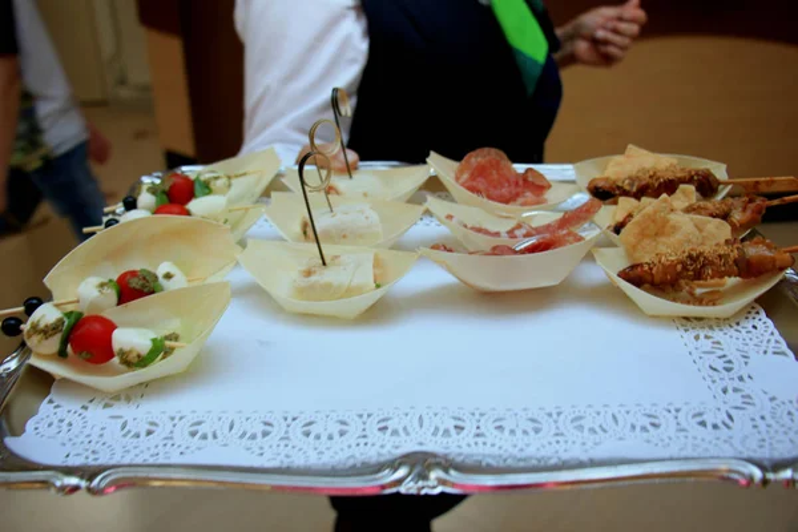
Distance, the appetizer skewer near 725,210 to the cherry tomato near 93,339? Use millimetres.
Roughly 395 mm in a straight line.
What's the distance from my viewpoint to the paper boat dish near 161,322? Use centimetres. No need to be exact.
Approximately 53 cm.
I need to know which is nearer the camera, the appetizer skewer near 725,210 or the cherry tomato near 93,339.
The cherry tomato is the nearer one.
